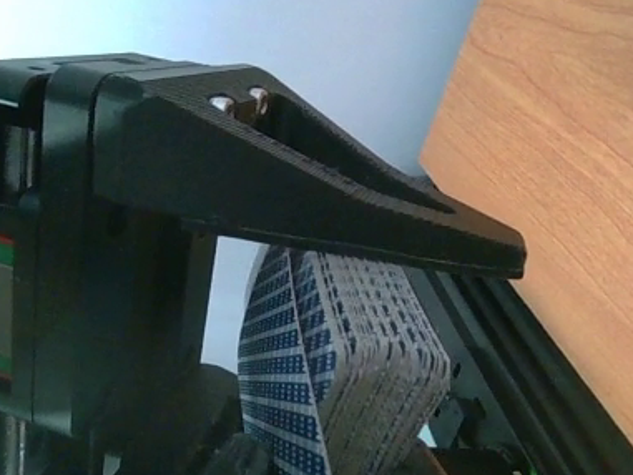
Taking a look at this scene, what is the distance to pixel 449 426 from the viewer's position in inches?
15.39

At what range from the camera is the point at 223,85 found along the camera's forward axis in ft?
0.42

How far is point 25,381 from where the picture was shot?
0.12 m

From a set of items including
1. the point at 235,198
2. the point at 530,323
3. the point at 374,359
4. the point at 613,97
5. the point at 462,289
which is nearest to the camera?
the point at 374,359

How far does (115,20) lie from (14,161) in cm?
39.4

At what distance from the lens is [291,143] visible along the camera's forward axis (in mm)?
143

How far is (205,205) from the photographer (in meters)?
0.11

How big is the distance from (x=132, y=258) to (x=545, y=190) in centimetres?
27.8

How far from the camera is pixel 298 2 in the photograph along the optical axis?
1.589 feet

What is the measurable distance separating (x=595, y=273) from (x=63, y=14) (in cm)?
38.9

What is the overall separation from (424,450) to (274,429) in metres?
0.02

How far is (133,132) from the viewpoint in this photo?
105 mm

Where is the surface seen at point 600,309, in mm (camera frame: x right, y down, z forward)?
(132, 33, 298)

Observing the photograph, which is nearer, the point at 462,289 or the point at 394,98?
the point at 462,289

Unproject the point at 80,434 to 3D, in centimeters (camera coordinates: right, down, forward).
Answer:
(-4.6, 3.8, 12.7)

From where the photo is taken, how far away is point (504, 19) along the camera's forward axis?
414 mm

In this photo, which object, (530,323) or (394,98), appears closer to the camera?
(530,323)

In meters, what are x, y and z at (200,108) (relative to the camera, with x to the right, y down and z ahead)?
(-0.019, -0.021, 0.108)

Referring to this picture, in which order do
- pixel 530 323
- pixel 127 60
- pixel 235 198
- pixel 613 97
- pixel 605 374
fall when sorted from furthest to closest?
1. pixel 530 323
2. pixel 613 97
3. pixel 605 374
4. pixel 127 60
5. pixel 235 198

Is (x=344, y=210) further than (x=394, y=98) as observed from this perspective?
No

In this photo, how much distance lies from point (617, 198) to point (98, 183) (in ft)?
0.85

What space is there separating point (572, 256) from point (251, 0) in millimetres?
297

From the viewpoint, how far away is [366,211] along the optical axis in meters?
0.11
